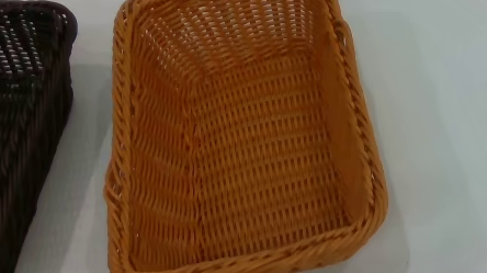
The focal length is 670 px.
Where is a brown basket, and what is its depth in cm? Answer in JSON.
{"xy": [238, 126], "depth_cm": 60.0}
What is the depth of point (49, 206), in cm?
59.2
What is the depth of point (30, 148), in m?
0.558
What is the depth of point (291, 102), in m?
0.605
